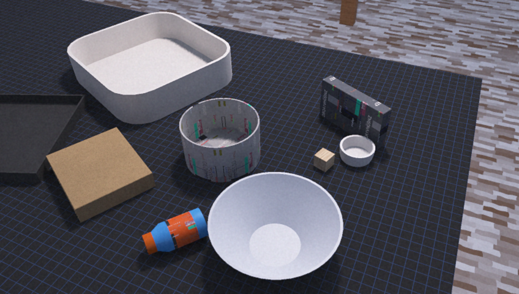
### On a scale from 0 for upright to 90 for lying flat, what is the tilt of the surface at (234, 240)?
44 deg

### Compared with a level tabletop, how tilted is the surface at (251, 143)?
90 deg

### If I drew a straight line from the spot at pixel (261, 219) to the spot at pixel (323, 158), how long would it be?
16.3 cm

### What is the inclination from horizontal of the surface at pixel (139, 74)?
0 deg

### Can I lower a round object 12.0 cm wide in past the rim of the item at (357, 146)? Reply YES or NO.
NO

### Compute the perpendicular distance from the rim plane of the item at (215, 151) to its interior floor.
7.4 cm

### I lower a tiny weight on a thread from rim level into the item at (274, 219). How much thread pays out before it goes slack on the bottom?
5.8 cm

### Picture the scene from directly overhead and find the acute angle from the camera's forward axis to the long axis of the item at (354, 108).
38 deg

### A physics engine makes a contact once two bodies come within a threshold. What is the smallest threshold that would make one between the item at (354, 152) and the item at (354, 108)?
0.9 cm

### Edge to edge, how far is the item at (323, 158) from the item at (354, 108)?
8.6 cm

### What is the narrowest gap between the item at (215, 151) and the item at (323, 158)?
9.8 cm

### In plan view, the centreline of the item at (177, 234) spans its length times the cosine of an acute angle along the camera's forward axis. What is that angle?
63 deg

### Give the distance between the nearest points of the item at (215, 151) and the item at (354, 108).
15.5 cm

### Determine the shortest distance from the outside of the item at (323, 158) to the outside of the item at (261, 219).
9.1 cm

